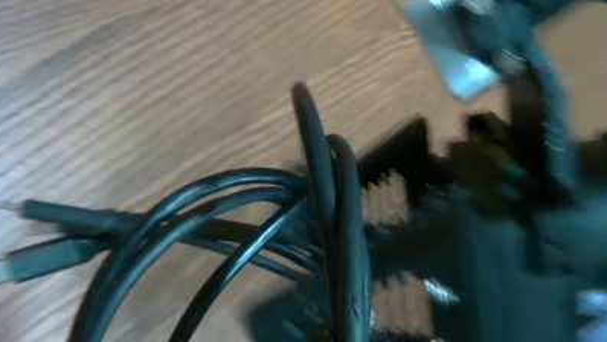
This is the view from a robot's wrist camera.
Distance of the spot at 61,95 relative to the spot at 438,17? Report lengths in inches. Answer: 12.0 inches
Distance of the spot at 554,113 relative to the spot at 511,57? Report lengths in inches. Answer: 0.8 inches
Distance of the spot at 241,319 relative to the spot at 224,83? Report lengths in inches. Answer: 8.1 inches
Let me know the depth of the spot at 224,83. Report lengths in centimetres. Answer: 45.1 centimetres
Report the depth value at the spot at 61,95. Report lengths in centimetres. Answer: 36.3 centimetres
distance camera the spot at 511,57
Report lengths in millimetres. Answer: 136 millimetres
